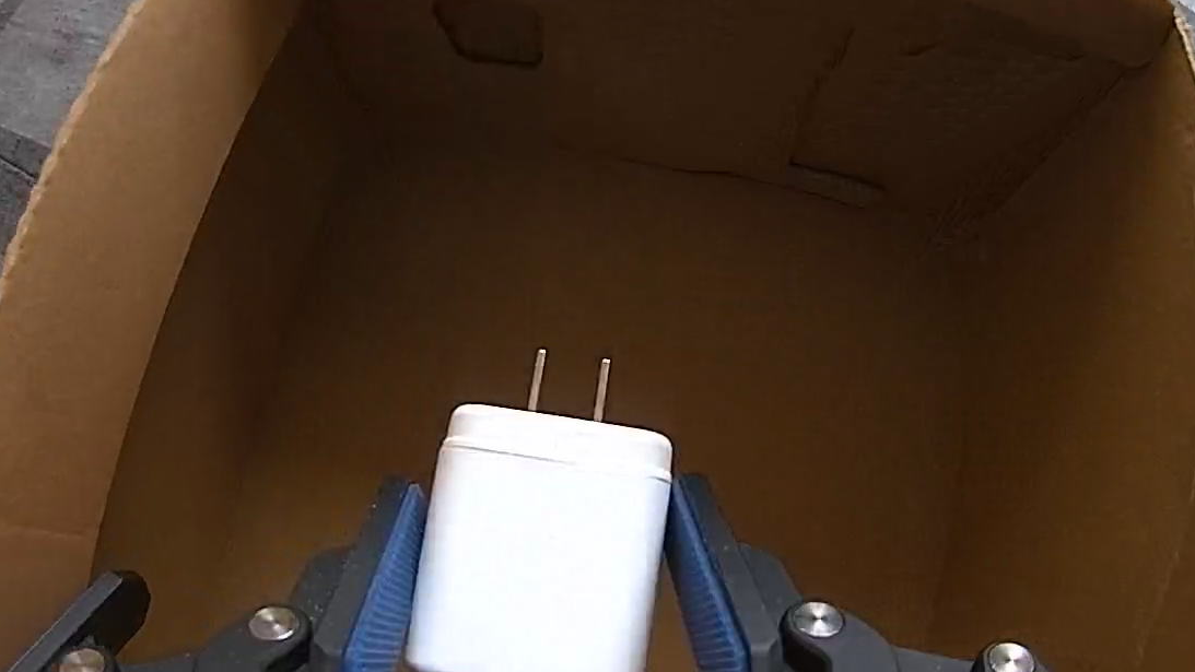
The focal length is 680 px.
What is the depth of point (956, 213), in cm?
18.0
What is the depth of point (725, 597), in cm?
8.5
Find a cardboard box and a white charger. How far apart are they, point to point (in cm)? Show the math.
Cardboard box: pixel (46, 391), depth ≈ 10.3 cm
White charger: pixel (543, 563), depth ≈ 10.3 cm
Offset across the image ≈ 9.9 cm
Depth offset = 10.3 − 10.3 = 0.0 cm
Straight-line distance = √(offset across the image² + depth offset²) = √(9.9² + 0.0²) = 9.9 cm
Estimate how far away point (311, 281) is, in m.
0.205
